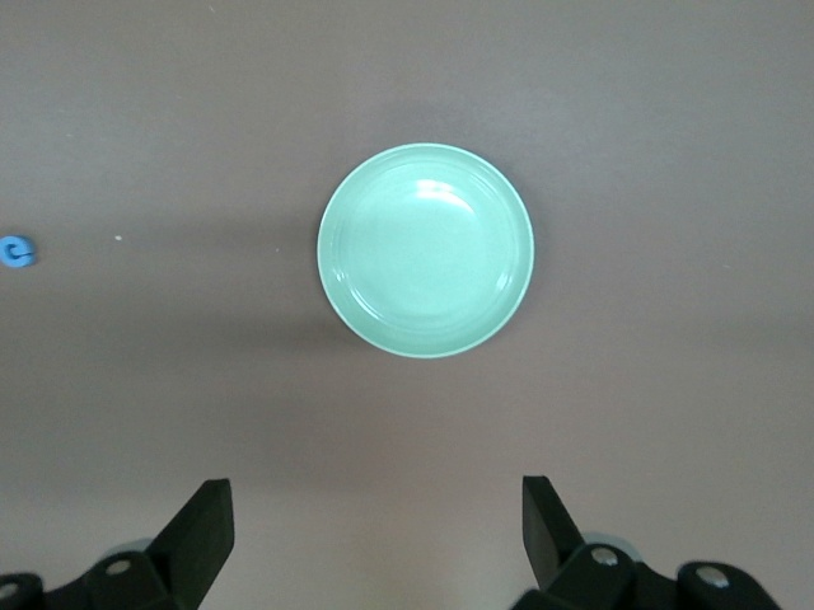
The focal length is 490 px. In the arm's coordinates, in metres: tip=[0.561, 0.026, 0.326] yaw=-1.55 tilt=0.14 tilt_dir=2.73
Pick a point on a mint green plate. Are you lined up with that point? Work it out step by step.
Mint green plate: at (425, 250)
Going straight down, the gripper lands at: (414, 287)
Gap right in the image ~ 0.011 m
Gap up in the image ~ 0.036 m
Image right, in the arm's axes = (cos(yaw), sin(yaw)) = (cos(-1.55), sin(-1.55)) = (0.021, -1.000)
Image up, in the arm's axes = (-sin(yaw), cos(yaw)) = (1.000, 0.021)
Move = gap right * image right + gap up * image up = 0.011 * (0.021, -1.000) + 0.036 * (1.000, 0.021) = (0.036, -0.010) m
Goal = tip + move = (0.561, 0.026) + (0.036, -0.010) = (0.597, 0.016) m
Length of the move = sqrt(0.036**2 + (-0.010)**2) = 0.037 m
Lined up (within 0.02 m)? 0.037 >= 0.02, so no
